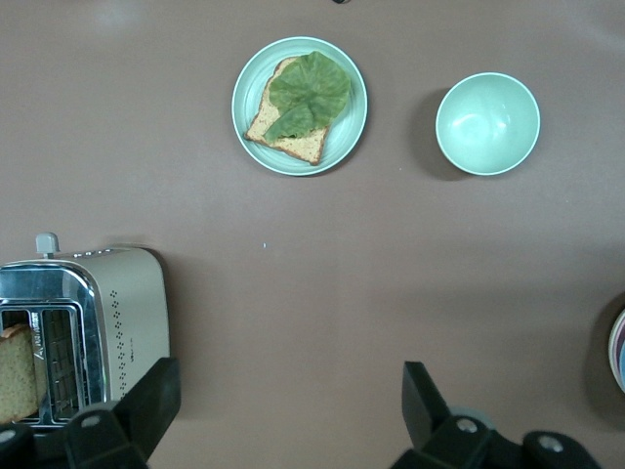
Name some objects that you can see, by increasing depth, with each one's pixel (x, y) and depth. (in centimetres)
silver toaster: [98, 320], 44.5 cm
bread slice: [19, 400], 44.9 cm
mint green bowl: [487, 123], 53.9 cm
green lettuce leaf: [312, 90], 54.2 cm
bread slice: [309, 149], 55.5 cm
mint green plate: [345, 133], 56.0 cm

